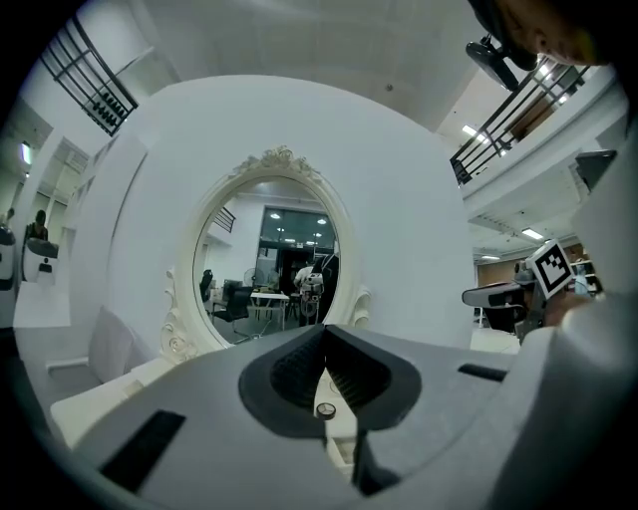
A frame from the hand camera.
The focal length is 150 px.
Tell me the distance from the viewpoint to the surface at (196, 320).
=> 13.5 in
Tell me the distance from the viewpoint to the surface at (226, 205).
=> 18.1 in
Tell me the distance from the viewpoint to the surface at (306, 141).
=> 19.9 in
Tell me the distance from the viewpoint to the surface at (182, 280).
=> 14.0 in
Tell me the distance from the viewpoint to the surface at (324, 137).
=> 20.9 in
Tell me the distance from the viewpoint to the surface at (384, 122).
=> 23.5 in
